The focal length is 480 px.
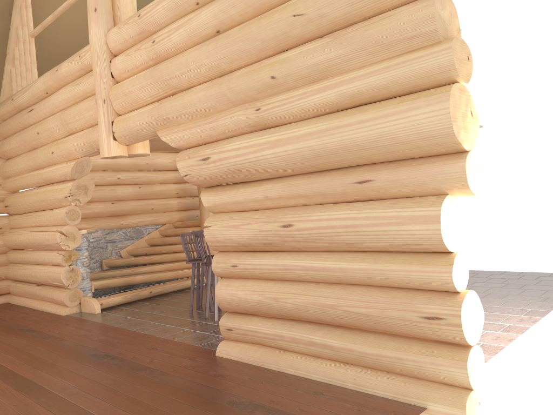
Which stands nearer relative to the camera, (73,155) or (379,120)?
(379,120)

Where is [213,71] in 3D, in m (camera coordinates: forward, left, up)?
(5.50, 0.73, 1.56)

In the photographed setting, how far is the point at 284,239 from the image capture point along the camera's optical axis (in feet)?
15.6

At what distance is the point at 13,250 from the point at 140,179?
319 cm

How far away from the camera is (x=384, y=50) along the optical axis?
3.91 metres

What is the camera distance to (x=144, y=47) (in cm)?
643

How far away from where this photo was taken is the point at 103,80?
709 centimetres

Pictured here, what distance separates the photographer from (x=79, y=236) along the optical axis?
8.91 metres

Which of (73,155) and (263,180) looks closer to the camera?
(263,180)

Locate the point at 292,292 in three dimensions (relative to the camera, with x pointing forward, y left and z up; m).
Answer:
(4.72, -0.16, -0.84)

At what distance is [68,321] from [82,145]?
2992mm

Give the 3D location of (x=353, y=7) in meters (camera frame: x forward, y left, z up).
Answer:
(4.09, -0.66, 1.71)

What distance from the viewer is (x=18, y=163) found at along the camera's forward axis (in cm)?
990

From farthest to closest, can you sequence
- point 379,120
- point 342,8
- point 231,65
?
point 231,65 > point 342,8 > point 379,120

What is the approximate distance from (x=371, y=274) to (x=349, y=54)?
1889 millimetres

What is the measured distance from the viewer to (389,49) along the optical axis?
3886mm

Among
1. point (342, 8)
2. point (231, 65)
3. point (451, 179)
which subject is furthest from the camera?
point (231, 65)

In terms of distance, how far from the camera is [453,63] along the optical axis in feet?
11.6

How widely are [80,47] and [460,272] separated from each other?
34.5ft

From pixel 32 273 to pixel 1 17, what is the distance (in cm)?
529

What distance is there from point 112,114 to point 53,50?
5089mm

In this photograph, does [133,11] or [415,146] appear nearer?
[415,146]

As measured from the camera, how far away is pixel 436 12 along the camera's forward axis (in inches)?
141
